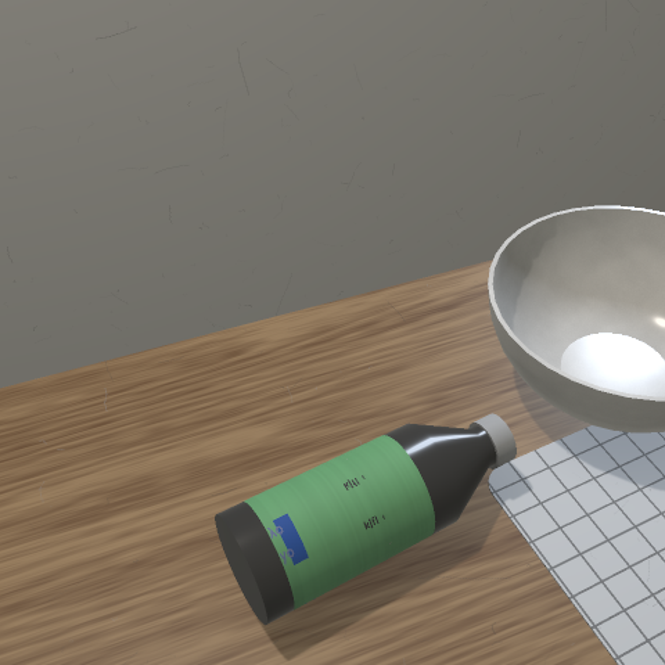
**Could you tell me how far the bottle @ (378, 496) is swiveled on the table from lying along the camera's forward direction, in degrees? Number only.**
63

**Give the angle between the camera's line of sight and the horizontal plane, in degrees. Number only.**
43

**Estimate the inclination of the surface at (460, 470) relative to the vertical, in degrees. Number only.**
38

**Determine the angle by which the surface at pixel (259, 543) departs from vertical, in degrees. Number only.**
71

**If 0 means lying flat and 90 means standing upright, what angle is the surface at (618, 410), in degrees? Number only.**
77

